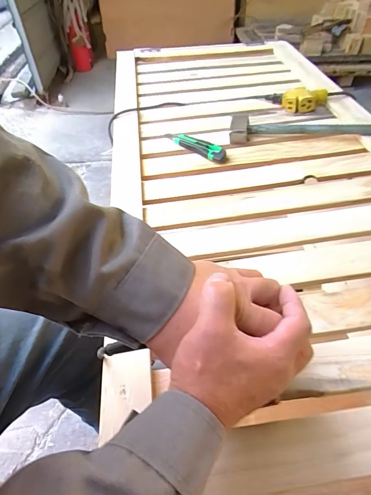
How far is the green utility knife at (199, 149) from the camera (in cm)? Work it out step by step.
Opposite edges: (170, 137), (227, 157)
Physical size parallel to the image plane: about 13.8 cm
Apparent size = sqrt((227 - 170)^2 + (157 - 137)^2) = 60 px
Focal length: about 320 px
Distance from the camera = focal length * physical size / apparent size = 320 * 13.8 / 60 = 73.6 cm
